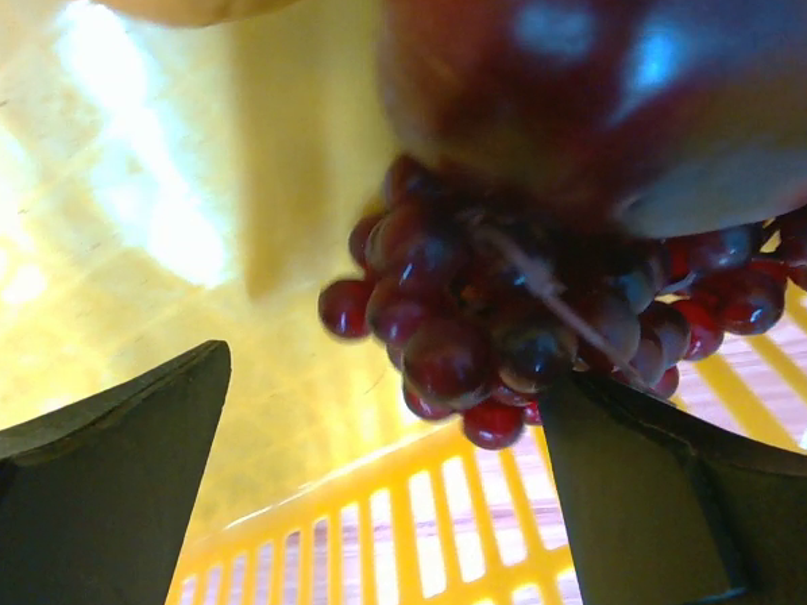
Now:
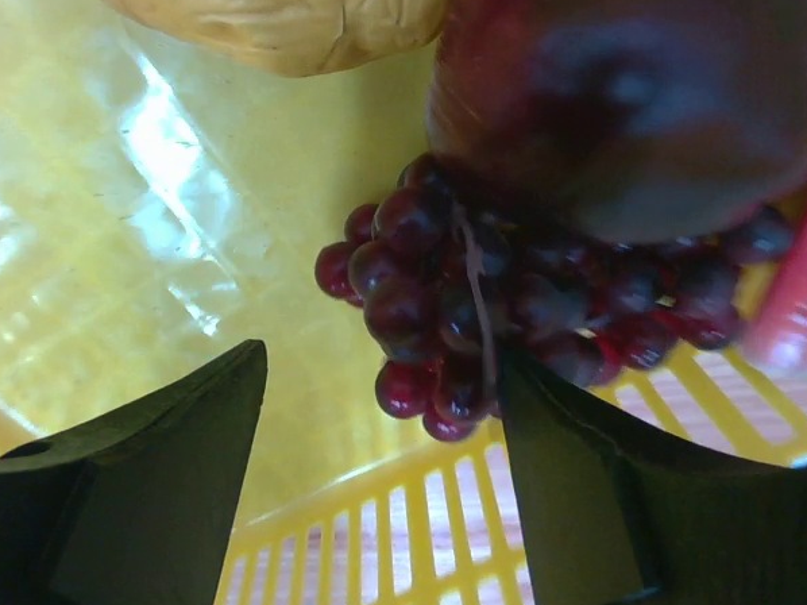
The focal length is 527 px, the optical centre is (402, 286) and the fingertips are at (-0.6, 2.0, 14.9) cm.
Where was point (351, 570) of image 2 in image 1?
[333, 573]
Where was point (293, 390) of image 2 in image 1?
[261, 391]
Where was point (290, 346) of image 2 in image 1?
[257, 345]
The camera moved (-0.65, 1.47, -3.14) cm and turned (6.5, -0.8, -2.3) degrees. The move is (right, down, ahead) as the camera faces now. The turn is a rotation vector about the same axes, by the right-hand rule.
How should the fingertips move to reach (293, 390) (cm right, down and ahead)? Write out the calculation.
Match in image 1: (261, 391)
Lens distortion: small
With the camera's turn undone = (261, 391) rotated by (-6.5, 0.8, 2.3) degrees = (259, 449)
Shift in y = 449 − 390 = 59 px
Pixels from centre = 449 − 286 = 163 px
Depth = (focal length × move down − pixels from centre × move ahead) ÷ shift = (527 × 1.47 − 163 × (-3.14)) ÷ 59 = (774.69 − (-511.82)) ÷ 59 = 1286.51 ÷ 59 = 21.8 cm
Right of the camera = (x − centre x) × depth ÷ focal length = (293 − 402) × 21.8 ÷ 527 = -4.5 cm
Down from the camera = (y − centre y) × depth ÷ focal length = (390 − 286) × 21.8 ÷ 527 = 4.3 cm
Offset = (right, down, depth) − fingertips = (-4.5, 4.3, 21.8) − (-0.6, 2.0, 14.9) = (-3.9, 2.3, 6.9) cm
Between the fingers? no
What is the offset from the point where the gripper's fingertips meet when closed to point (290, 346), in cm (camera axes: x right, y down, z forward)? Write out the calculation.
Match in image 1: (257, 345)
Lens distortion: small
With the camera's turn undone = (257, 345) rotated by (-6.5, 0.8, 2.3) degrees = (259, 400)
Shift in y = 400 − 346 = 54 px
Pixels from centre = 400 − 286 = 114 px
Depth = (focal length × move down − pixels from centre × move ahead) ÷ shift = (527 × 1.47 − 114 × (-3.14)) ÷ 54 = (774.69 − (-357.96)) ÷ 54 = 1132.65 ÷ 54 = 21.0 cm
Right of the camera = (x − centre x) × depth ÷ focal length = (290 − 402) × 21.0 ÷ 527 = -4.5 cm
Down from the camera = (y − centre y) × depth ÷ focal length = (346 − 286) × 21.0 ÷ 527 = 2.4 cm
Offset = (right, down, depth) − fingertips = (-4.5, 2.4, 21.0) − (-0.6, 2.0, 14.9) = (-3.9, 0.4, 6.1) cm
Between the fingers? no
